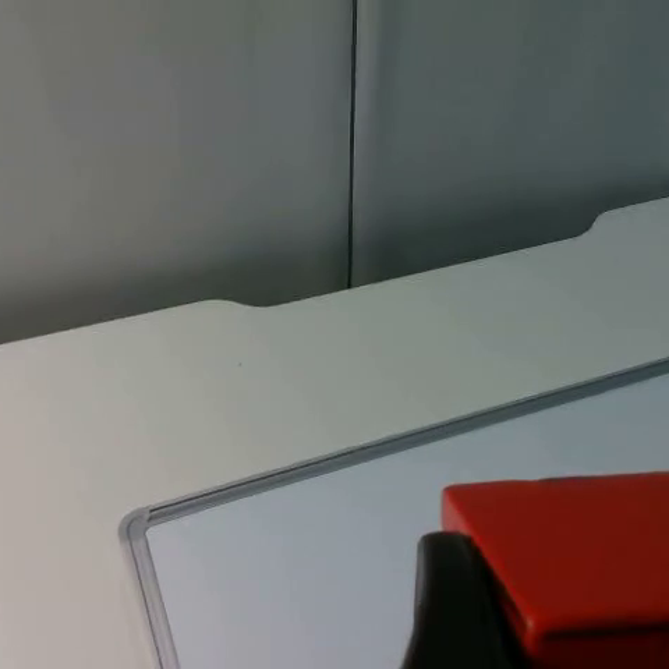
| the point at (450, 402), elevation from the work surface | 0 centimetres |
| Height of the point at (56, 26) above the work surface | 25 centimetres |
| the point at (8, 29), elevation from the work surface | 25 centimetres |
